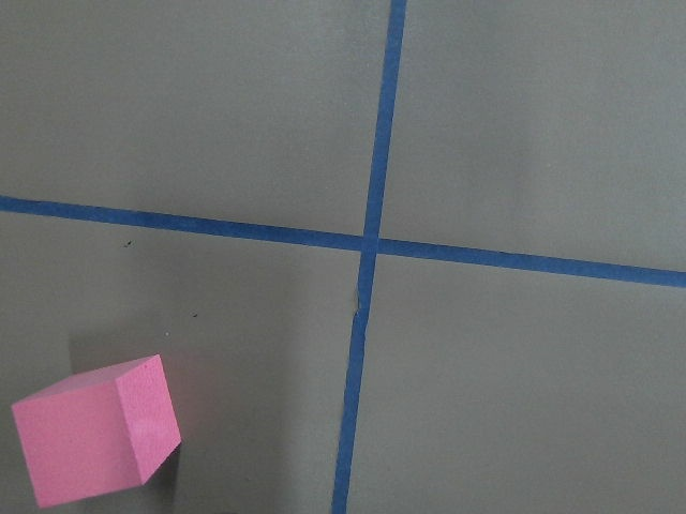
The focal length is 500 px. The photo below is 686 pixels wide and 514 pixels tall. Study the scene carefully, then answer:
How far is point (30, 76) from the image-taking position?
32.6 centimetres

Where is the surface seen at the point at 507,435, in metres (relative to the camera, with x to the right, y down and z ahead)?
(0.107, 0.119, 0.326)

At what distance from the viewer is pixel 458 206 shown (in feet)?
1.055

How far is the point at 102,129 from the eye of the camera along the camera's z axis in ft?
1.069

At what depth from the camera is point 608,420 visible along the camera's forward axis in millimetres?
324

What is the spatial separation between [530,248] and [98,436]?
0.278 metres

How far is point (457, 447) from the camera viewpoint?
0.327 meters

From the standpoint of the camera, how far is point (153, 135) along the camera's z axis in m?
0.325

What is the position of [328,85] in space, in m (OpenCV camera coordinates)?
(-0.010, -0.110, 0.321)

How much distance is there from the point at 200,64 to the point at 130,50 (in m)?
0.048

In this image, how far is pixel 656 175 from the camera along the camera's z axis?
318mm

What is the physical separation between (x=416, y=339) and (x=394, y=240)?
0.220ft

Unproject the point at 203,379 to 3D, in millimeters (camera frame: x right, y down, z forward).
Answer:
(-94, 83, 330)

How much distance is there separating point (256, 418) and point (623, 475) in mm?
245

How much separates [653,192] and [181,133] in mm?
308

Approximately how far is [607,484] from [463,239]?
0.617ft

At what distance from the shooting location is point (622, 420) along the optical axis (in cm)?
32.4

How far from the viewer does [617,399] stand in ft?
1.061
